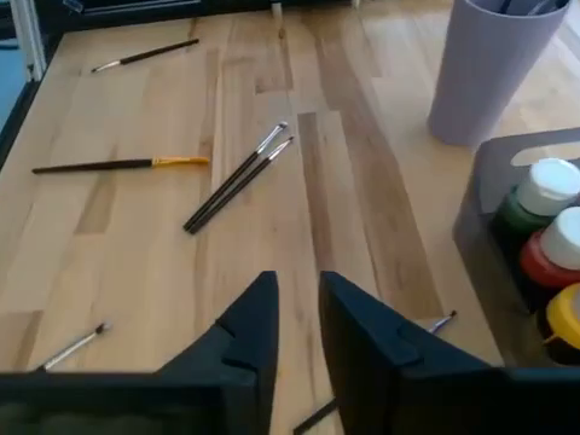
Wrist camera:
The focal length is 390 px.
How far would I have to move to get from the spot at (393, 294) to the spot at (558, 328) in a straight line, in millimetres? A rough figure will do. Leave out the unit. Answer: 108
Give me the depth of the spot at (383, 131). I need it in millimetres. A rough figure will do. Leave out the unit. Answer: 396
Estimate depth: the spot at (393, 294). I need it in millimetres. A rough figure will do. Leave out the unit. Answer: 299
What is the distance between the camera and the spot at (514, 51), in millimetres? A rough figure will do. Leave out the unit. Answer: 291
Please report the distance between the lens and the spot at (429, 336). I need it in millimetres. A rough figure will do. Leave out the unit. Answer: 68
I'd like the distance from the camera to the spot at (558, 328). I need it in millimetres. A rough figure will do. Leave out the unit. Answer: 212
